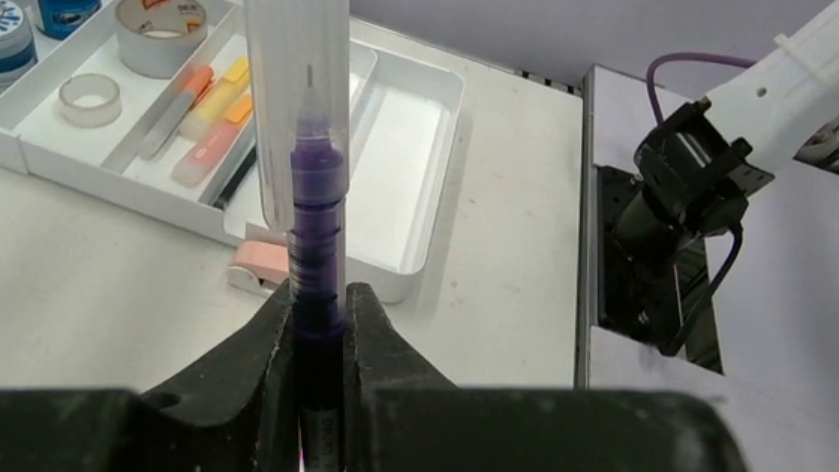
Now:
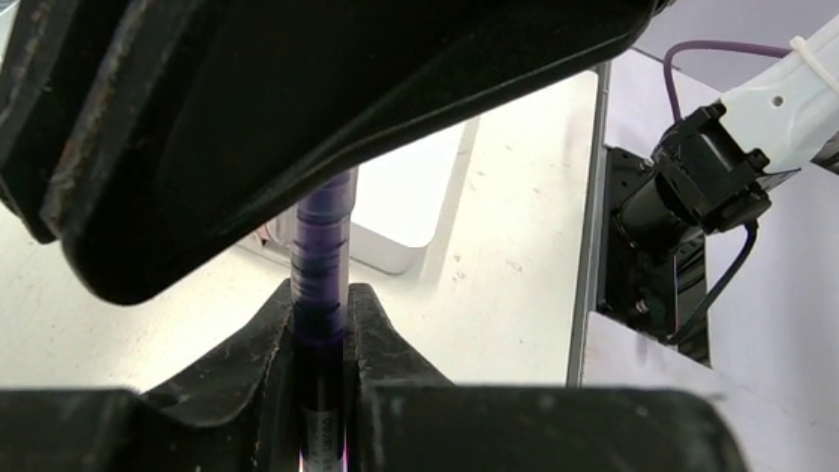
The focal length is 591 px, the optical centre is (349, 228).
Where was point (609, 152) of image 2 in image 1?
[599, 171]
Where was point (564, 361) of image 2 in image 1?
[569, 378]
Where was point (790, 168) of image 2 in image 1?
[773, 167]
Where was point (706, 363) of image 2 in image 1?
[718, 370]
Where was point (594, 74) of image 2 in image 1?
[578, 99]
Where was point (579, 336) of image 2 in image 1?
[582, 351]
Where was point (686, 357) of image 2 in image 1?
[696, 365]
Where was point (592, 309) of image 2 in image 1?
[594, 324]
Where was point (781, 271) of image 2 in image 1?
[786, 273]
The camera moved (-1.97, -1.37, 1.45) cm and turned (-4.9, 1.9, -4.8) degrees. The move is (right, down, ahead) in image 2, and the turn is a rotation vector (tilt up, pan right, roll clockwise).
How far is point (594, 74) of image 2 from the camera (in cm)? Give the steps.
In image 1: (578, 99)
Lens distortion: small
Corrected for the turn = (578, 99) rotated by (4.9, -1.9, 4.8) degrees = (572, 66)
Disparity in x = 572 − 594 = -22 px
Pixels from centre = 572 − 349 = 223 px
Depth = (focal length × move right − pixels from centre × move ahead) ÷ disparity = (591 × (-1.97) − 223 × 1.45) ÷ (-22) = (-1164.27 − 323.35) ÷ (-22) = -1487.62 ÷ (-22) = 67.6 cm
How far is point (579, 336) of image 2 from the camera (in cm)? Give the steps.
In image 1: (582, 351)
Lens distortion: small
Corrected for the turn = (582, 351) rotated by (4.9, -1.9, 4.8) degrees = (548, 316)
Disparity in x = 548 − 579 = -31 px
Pixels from centre = 548 − 349 = 199 px
Depth = (focal length × move right − pixels from centre × move ahead) ÷ disparity = (591 × (-1.97) − 199 × 1.45) ÷ (-31) = (-1164.27 − 288.55) ÷ (-31) = -1452.82 ÷ (-31) = 46.9 cm
